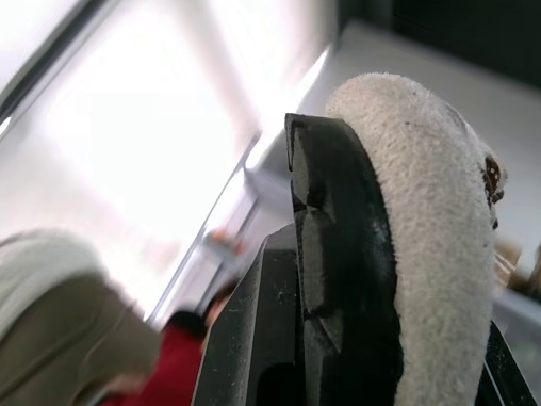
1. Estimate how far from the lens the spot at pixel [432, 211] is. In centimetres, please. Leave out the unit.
5.5
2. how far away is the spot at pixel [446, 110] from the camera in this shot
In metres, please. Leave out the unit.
0.067
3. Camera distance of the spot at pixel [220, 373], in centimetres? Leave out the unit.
6.0
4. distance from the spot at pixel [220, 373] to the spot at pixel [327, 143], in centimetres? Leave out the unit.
3.7
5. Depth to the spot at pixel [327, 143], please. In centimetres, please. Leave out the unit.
6.4
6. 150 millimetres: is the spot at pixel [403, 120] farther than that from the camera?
no
